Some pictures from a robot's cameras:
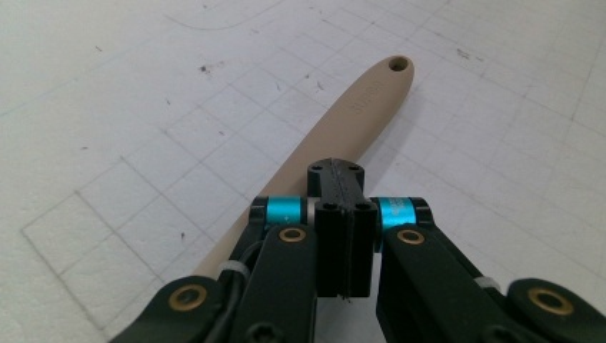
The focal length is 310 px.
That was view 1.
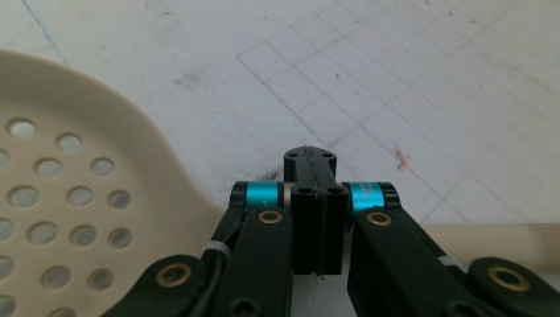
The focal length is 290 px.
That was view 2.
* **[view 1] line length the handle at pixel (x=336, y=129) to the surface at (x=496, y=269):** 8 centimetres
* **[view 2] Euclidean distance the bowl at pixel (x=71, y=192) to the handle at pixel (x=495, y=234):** 15 centimetres
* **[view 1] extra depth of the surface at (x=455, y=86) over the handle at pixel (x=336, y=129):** 5 centimetres
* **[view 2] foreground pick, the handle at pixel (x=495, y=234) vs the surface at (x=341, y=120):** the handle at pixel (x=495, y=234)
